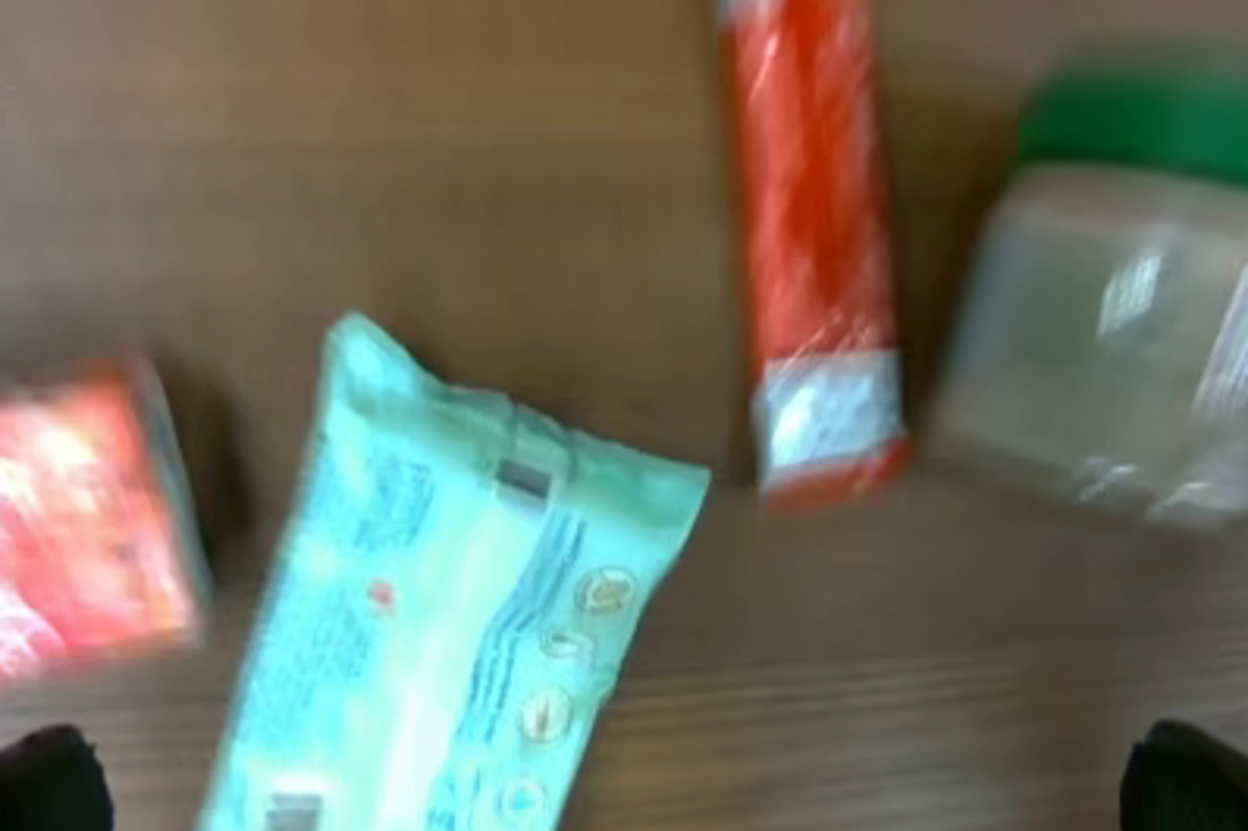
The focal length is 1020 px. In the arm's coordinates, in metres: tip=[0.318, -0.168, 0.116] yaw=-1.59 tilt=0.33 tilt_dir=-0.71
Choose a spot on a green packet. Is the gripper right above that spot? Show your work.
Green packet: pixel (487, 528)
Where the gripper would land: (501, 497)
Error right in the image ≈ -0.003 m
Error up in the image ≈ -0.005 m
Image right, in the arm's axes = (cos(yaw), sin(yaw)) = (cos(-1.59), sin(-1.59)) = (-0.019, -1.000)
Image up, in the arm's axes = (-sin(yaw), cos(yaw)) = (1.000, -0.019)
Move = error right * image right + error up * image up = -0.003 * (-0.019, -1.000) + (-0.005) * (1.000, -0.019) = (-0.005, 0.003) m
New position = tip + move = (0.318, -0.168) + (-0.005, 0.003) = (0.313, -0.165) m
Distance to move = sqrt((-0.005)^2 + 0.003^2) = 0.006 m
Lined up (within 0.02 m)? 0.006 < 0.02, so yes
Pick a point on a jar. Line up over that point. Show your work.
Jar: pixel (1171, 249)
Where the gripper would land: (501, 497)
Error right in the image ≈ 0.115 m
Error up in the image ≈ 0.048 m
Image right, in the arm's axes = (cos(yaw), sin(yaw)) = (cos(-1.59), sin(-1.59)) = (-0.019, -1.000)
Image up, in the arm's axes = (-sin(yaw), cos(yaw)) = (1.000, -0.019)
Move = error right * image right + error up * image up = 0.115 * (-0.019, -1.000) + 0.048 * (1.000, -0.019) = (0.046, -0.116) m
New position = tip + move = (0.318, -0.168) + (0.046, -0.116) = (0.364, -0.284) m
Distance to move = sqrt(0.046^2 + (-0.116)^2) = 0.125 m
Already lined up (within 0.02 m)? 0.125 >= 0.02, so no
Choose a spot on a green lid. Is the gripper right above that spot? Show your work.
Green lid: pixel (1233, 117)
Where the gripper would land: (501, 497)
Error right in the image ≈ 0.132 m
Error up in the image ≈ 0.072 m
Image right, in the arm's axes = (cos(yaw), sin(yaw)) = (cos(-1.59), sin(-1.59)) = (-0.019, -1.000)
Image up, in the arm's axes = (-sin(yaw), cos(yaw)) = (1.000, -0.019)
Move = error right * image right + error up * image up = 0.132 * (-0.019, -1.000) + 0.072 * (1.000, -0.019) = (0.069, -0.133) m
New position = tip + move = (0.318, -0.168) + (0.069, -0.133) = (0.387, -0.301) m
Distance to move = sqrt(0.069^2 + (-0.133)^2) = 0.150 m
Lined up (within 0.02 m)? 0.150 >= 0.02, so no
